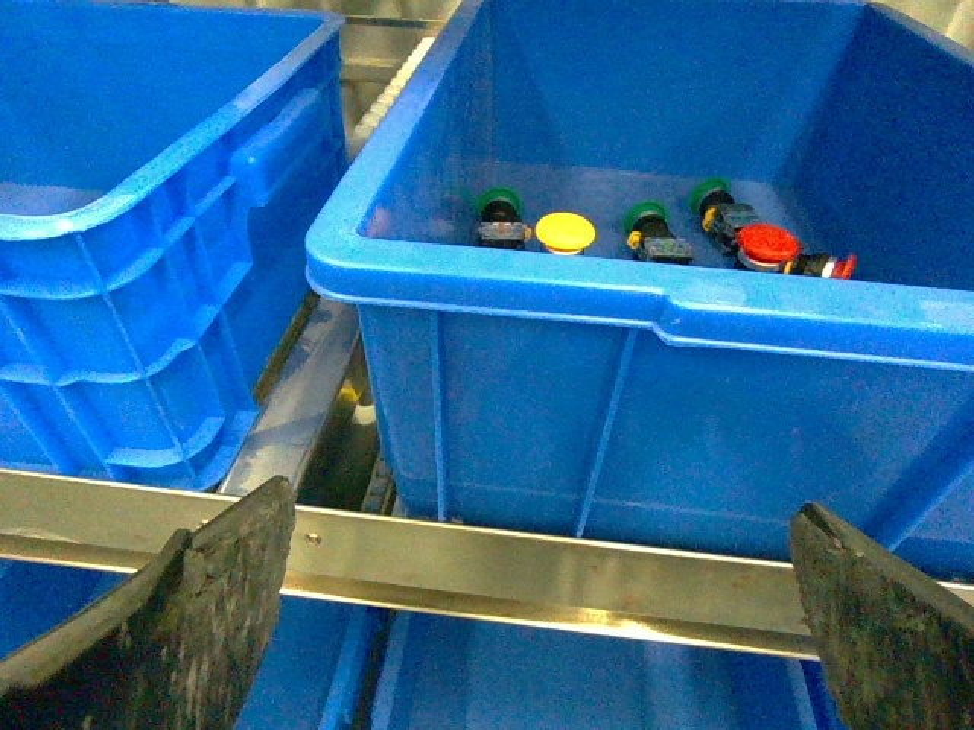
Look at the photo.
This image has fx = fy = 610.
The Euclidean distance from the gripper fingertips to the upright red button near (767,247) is 44.1 centimeters.
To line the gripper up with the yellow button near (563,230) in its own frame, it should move 4.9 centimeters right and 6.5 centimeters down.
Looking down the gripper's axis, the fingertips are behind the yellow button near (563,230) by 36.9 centimeters.
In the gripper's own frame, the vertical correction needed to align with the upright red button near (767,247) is 8.1 centimeters down.
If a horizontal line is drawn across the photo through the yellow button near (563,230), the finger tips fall below it.
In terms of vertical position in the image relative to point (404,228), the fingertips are further down.
